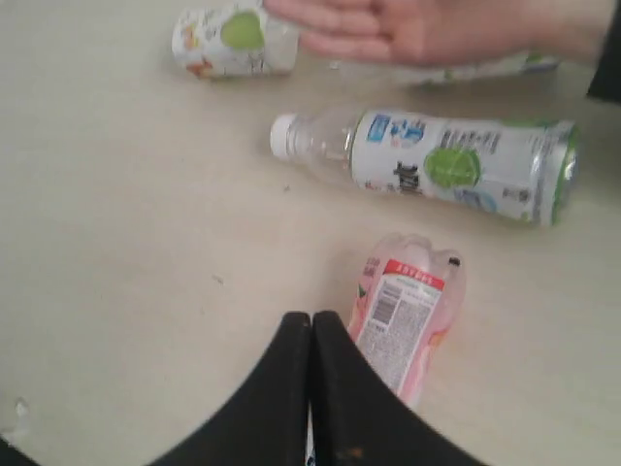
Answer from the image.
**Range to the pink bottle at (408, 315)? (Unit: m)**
0.288 meters

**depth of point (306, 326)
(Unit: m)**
0.106 meters

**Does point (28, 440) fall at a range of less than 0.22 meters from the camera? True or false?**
False

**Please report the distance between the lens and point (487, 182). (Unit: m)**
0.297 meters

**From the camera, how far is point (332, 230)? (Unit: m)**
0.395 meters

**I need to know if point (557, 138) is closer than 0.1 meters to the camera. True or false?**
False

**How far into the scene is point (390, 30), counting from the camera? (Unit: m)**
0.288 meters

